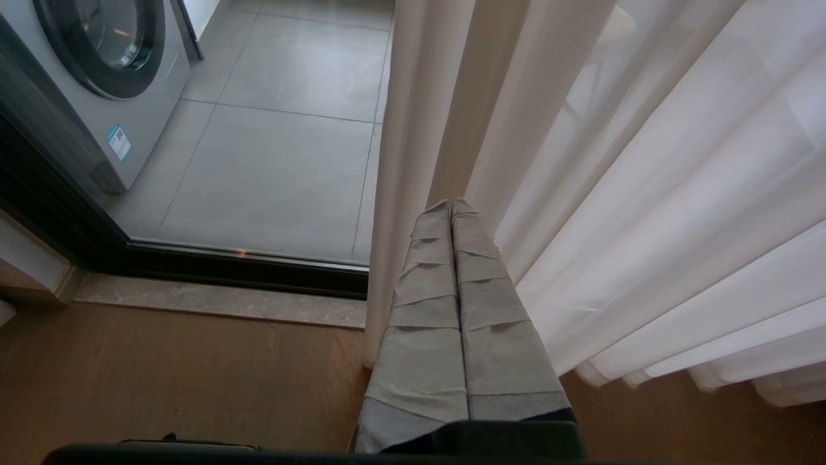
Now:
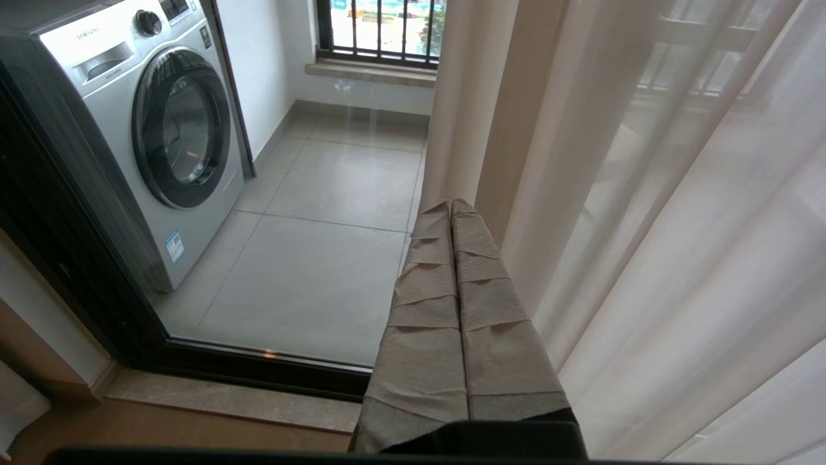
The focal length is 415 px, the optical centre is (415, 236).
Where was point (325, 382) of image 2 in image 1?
[298, 279]
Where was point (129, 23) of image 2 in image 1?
out of view
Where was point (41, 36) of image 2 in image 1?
out of view
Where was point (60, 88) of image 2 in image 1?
out of view
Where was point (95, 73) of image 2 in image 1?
out of view
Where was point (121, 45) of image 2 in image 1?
out of view
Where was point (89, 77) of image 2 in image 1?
out of view
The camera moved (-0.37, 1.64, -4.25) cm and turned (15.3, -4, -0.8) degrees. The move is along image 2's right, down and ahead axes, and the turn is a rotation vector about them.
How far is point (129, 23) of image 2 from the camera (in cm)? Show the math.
Same point in image 1: out of view, so can't triangulate
Depth ≈ 105.3 cm
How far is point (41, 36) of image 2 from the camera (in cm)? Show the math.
Same point in image 1: out of view, so can't triangulate
Depth ≈ 84.7 cm
